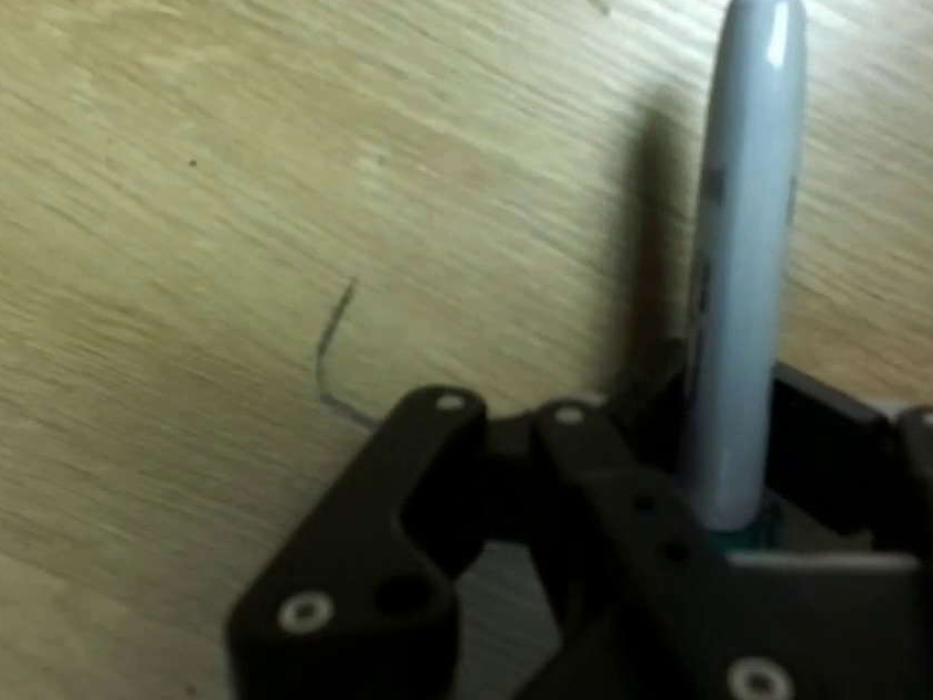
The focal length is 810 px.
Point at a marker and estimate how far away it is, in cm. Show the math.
Pixel: (760, 66)
Opposite edges: (694, 257), (785, 266)
Apparent span = √((785 - 694)² + (266 - 257)²) = 91 px
Actual span ≈ 1.4 cm
Depth = focal length · actual span / apparent span = 810 · 1.4 / 91 = 12.5 cm
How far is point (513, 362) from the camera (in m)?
0.172
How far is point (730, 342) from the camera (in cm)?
13.0
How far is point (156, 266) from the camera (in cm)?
16.9
